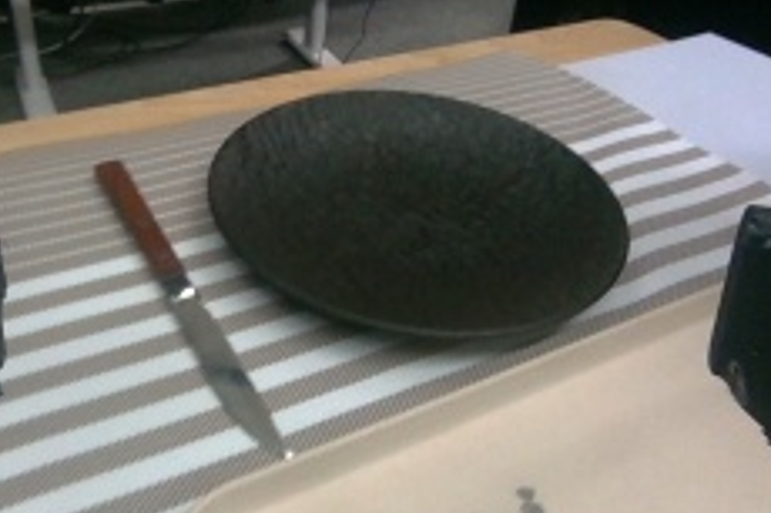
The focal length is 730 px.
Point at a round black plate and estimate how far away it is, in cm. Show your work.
Position in the image: (403, 206)
Edges: (211, 184), (625, 244)
Size in pixels = sqrt((625 - 211)^2 + (244 - 184)^2) = 418 px
Actual size: about 20.1 cm
Depth = focal length * actual size / size in pixels = 730 * 20.1 / 418 = 35.1 cm
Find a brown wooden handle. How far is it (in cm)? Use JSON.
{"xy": [112, 176], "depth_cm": 39.3}
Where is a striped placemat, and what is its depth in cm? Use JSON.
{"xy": [102, 444], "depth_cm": 26.5}
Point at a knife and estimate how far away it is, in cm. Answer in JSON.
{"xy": [222, 367], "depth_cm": 29.5}
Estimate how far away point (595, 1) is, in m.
1.38
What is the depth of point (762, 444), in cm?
27.7
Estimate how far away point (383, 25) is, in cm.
224.6
